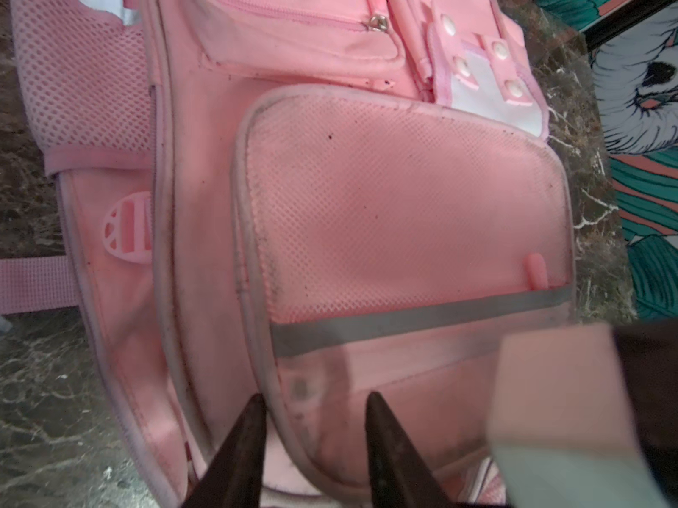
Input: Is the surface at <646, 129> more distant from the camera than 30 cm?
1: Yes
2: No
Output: 1
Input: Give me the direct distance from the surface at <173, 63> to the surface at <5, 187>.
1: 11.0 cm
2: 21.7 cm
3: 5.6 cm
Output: 1
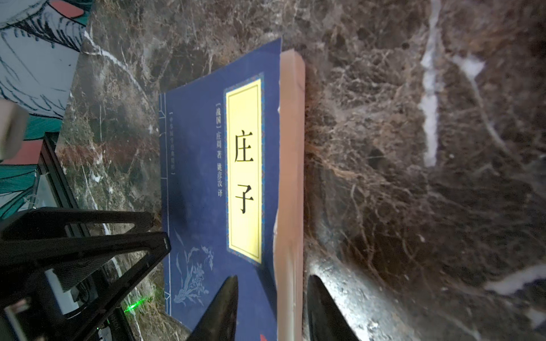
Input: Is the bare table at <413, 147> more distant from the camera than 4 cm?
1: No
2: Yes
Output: 2
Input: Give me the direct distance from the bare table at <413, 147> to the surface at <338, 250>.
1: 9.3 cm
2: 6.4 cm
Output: 2
